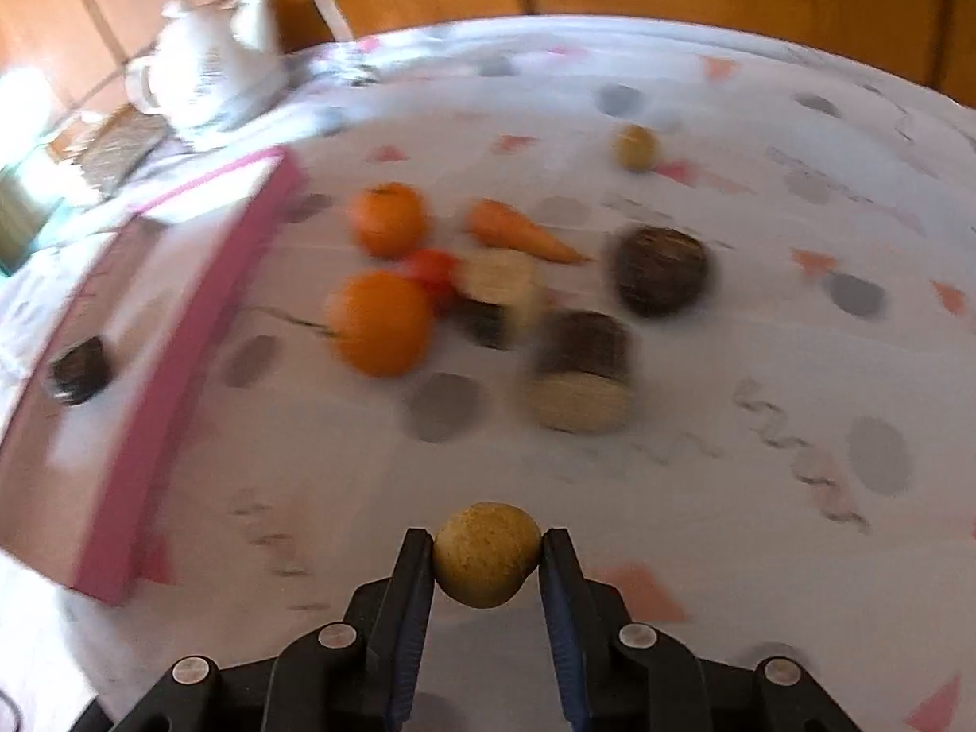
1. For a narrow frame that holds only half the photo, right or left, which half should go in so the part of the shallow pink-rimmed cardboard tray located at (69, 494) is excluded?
Right.
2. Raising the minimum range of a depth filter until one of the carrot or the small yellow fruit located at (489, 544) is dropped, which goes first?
The small yellow fruit.
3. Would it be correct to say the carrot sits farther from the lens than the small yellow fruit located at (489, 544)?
Yes.
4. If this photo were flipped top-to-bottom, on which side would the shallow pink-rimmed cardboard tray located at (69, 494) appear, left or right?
Left.
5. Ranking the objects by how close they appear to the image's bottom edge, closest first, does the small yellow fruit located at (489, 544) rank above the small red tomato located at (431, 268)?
Yes.
